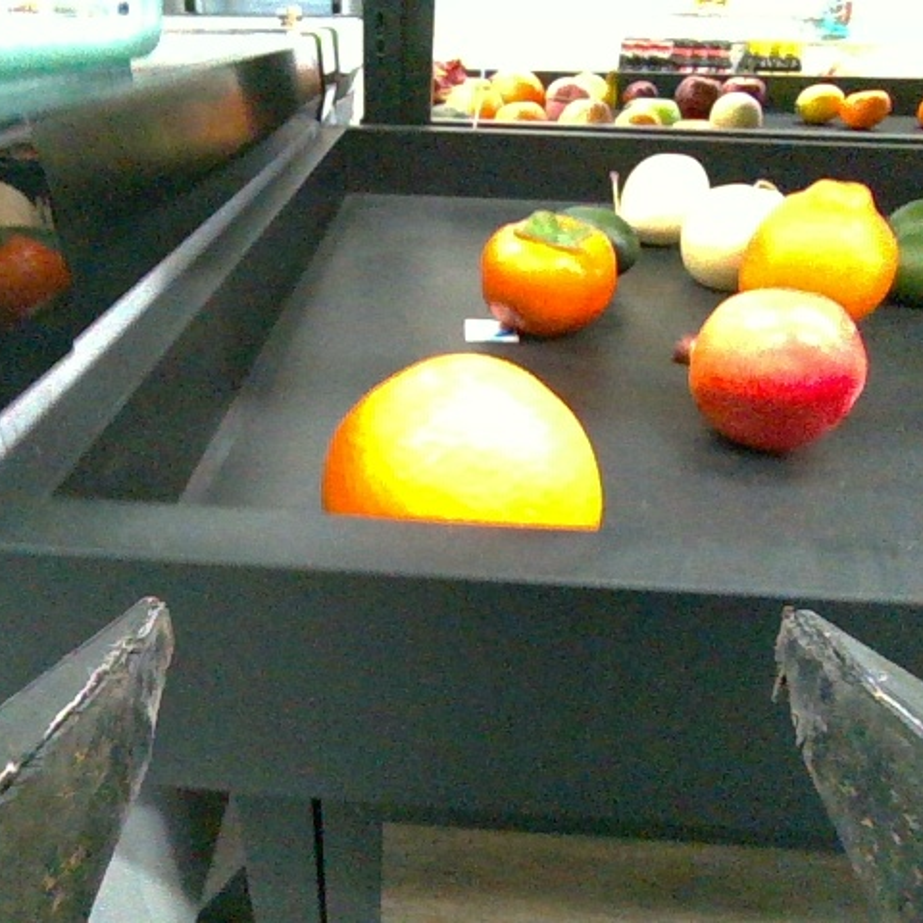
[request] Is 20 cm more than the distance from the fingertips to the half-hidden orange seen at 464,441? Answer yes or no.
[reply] Yes.
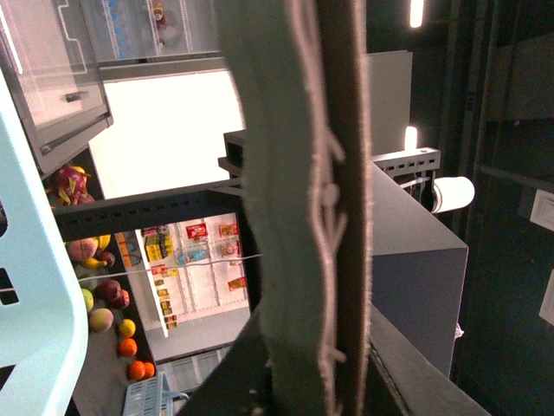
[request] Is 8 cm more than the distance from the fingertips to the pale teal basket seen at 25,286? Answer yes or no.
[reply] No.
